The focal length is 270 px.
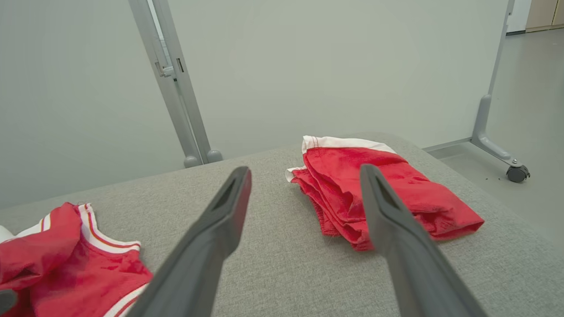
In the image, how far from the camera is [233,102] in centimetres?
74.8

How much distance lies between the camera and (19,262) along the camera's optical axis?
0.223 m

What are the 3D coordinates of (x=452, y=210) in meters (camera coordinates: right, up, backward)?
(0.162, -0.050, -0.250)

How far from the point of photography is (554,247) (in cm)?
25.5

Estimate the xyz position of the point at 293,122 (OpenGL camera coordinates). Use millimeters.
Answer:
(34, 106, -812)

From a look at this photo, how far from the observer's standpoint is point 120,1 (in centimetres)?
58.2

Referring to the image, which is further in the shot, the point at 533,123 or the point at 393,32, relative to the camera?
the point at 533,123

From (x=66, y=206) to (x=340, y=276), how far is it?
0.350 meters

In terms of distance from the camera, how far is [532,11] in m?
2.641

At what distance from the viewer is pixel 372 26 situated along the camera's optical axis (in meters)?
0.726

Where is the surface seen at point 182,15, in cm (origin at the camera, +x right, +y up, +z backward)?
(-23.1, 33.2, -62.6)

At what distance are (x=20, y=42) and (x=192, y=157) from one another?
17.69 inches

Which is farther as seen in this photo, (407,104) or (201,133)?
(407,104)

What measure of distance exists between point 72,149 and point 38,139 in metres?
0.074

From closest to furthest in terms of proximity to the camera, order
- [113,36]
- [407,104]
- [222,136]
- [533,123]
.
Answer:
[113,36]
[222,136]
[407,104]
[533,123]

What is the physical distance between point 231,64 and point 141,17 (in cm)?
22.3

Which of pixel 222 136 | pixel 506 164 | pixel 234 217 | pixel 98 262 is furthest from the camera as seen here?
pixel 506 164

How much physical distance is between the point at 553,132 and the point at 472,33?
0.719 meters

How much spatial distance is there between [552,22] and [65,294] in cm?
447.5

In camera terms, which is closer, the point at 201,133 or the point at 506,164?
the point at 201,133

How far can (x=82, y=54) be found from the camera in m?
0.611

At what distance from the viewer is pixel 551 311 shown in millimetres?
202

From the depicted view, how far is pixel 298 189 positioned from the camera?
1.217ft
